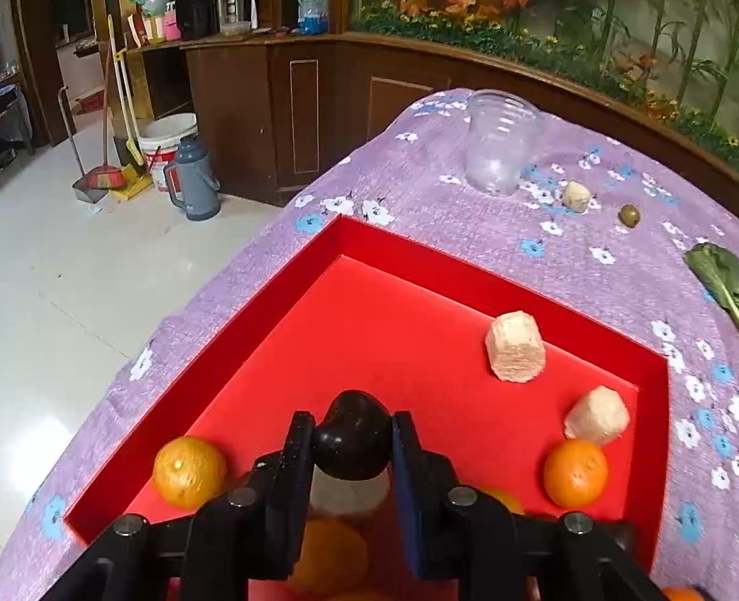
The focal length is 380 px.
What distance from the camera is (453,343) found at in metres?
0.22

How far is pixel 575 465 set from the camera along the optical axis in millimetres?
145

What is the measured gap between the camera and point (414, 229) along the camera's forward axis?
0.29 m

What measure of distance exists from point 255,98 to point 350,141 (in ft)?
1.34

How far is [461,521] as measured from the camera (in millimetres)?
71

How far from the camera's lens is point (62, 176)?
1.87 m

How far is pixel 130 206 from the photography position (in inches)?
62.76

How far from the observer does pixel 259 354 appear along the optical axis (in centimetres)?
20.3

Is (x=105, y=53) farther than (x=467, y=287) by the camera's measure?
Yes

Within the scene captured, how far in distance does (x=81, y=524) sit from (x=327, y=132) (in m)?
1.52

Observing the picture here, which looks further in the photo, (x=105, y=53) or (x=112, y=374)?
(x=105, y=53)

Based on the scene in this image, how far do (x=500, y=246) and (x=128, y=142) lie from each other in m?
2.03

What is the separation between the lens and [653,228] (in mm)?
355

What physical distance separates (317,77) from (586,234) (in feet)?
4.08

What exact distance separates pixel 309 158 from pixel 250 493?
1.56 m

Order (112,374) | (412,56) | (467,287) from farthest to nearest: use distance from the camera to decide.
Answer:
1. (412,56)
2. (112,374)
3. (467,287)

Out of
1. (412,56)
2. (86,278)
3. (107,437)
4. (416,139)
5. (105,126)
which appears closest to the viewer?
(107,437)

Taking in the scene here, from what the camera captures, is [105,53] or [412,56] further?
[105,53]

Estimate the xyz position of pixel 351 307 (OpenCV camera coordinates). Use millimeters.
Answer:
(-11, 4, 233)

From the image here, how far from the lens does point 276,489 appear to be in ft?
0.26

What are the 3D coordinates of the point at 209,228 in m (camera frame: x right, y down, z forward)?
(-0.669, -0.313, 1.492)

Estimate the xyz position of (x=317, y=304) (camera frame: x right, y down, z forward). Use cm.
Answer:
(-3.2, 0.2, 23.3)

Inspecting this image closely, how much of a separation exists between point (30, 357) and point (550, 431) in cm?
158.3
